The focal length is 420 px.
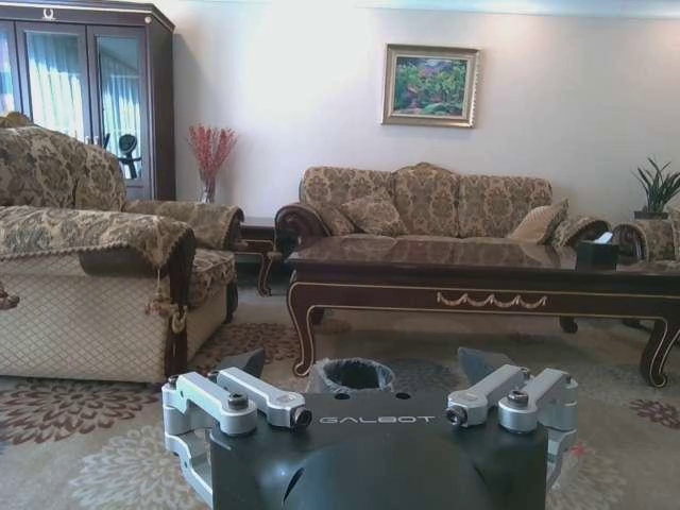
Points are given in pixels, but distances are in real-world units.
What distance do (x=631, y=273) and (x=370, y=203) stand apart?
190.4 cm

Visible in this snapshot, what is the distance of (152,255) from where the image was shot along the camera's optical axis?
134.8cm

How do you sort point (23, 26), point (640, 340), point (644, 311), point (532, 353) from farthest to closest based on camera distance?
point (23, 26), point (640, 340), point (532, 353), point (644, 311)

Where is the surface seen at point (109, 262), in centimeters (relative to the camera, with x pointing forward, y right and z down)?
(134.9, -75.2, 0.7)

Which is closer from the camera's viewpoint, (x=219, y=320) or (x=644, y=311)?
(x=644, y=311)

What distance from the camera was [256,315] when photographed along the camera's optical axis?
2602 mm

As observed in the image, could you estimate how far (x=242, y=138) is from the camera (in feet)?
11.95

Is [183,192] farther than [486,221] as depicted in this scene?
Yes

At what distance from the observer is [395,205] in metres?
3.43

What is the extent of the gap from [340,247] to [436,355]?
71.8 cm

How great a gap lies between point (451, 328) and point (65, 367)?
191.9 cm

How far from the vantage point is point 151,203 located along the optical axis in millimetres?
2247

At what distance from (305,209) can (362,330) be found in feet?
3.09

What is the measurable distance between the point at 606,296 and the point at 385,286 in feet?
3.01

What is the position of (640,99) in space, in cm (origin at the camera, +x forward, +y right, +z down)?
(359.5, 257.5, -139.9)

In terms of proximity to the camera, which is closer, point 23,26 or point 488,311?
point 488,311

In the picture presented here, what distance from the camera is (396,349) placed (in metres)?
2.14

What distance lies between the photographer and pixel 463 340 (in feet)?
7.54

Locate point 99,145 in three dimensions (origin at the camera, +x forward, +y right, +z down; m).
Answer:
(3.154, -1.844, -0.880)

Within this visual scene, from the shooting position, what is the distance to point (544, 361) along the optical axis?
203.0 centimetres

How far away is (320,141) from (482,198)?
1455 millimetres

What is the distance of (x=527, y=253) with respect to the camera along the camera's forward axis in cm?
216.4

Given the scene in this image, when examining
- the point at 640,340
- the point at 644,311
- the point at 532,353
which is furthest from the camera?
the point at 640,340
